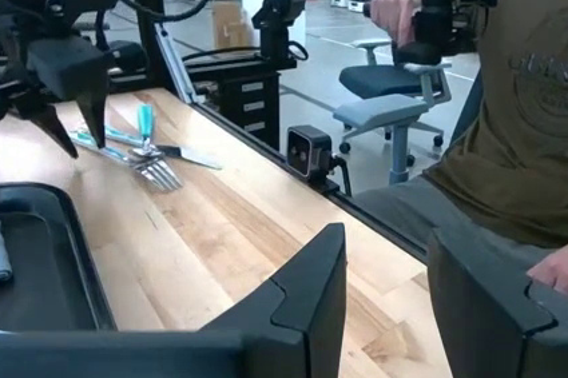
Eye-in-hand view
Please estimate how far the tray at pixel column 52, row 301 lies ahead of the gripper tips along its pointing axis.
0.155 m

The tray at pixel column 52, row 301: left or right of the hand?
Left

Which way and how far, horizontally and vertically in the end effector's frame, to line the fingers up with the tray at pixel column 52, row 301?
Left by 0.220 m / down by 0.137 m

